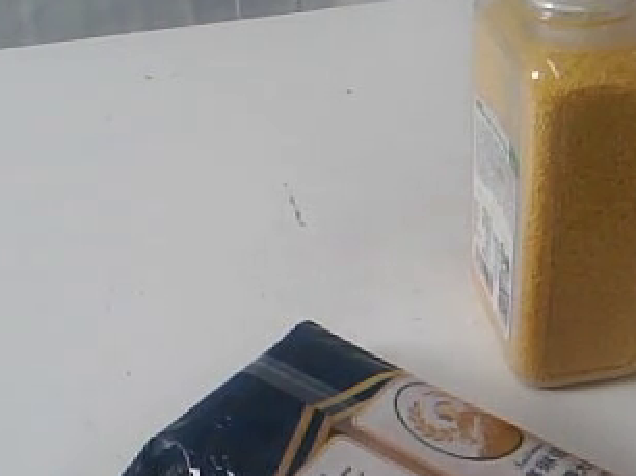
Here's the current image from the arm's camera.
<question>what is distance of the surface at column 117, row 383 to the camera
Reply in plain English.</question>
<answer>Seen from the camera, the surface at column 117, row 383 lies at a depth of 39.5 centimeters.</answer>
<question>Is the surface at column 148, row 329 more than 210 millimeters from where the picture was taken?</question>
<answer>yes</answer>
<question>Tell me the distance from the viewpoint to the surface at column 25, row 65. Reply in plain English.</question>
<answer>The distance from the camera to the surface at column 25, row 65 is 67.2 centimeters.</answer>
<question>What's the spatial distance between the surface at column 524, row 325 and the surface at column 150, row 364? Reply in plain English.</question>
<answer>The straight-line distance between the surface at column 524, row 325 and the surface at column 150, row 364 is 14.8 centimeters.</answer>
